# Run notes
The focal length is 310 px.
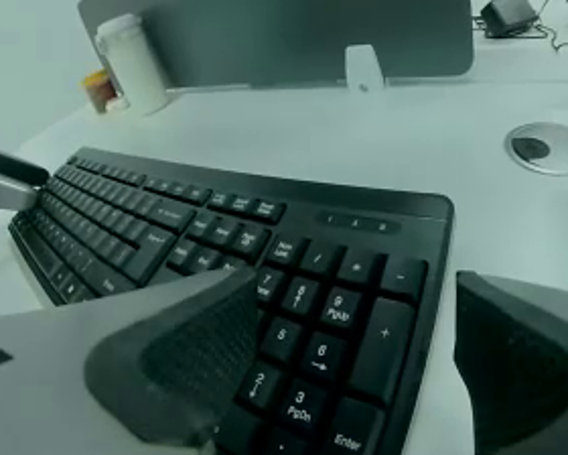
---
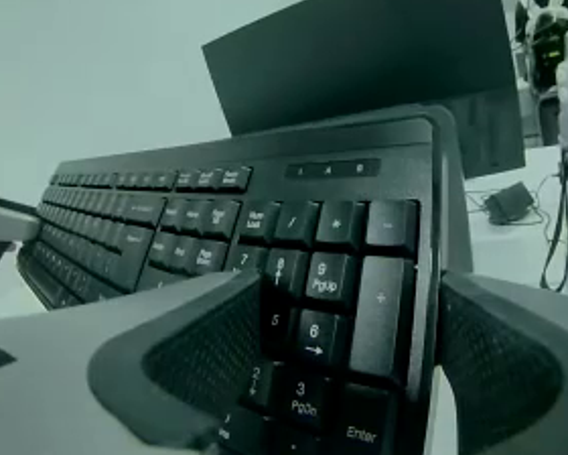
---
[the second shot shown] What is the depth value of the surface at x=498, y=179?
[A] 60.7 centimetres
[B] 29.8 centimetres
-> A
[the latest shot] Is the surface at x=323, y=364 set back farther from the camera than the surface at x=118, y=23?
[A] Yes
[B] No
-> B
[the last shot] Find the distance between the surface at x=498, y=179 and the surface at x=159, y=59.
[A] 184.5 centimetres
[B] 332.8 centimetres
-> A
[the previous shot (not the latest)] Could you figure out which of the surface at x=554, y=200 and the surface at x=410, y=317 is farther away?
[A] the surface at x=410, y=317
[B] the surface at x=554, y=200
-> B
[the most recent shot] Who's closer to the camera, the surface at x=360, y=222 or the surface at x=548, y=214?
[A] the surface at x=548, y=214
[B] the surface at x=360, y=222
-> B
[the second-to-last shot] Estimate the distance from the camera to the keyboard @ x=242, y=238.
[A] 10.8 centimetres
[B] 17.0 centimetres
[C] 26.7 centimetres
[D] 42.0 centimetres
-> B
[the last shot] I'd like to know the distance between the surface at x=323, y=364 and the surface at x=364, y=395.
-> 1.6 centimetres
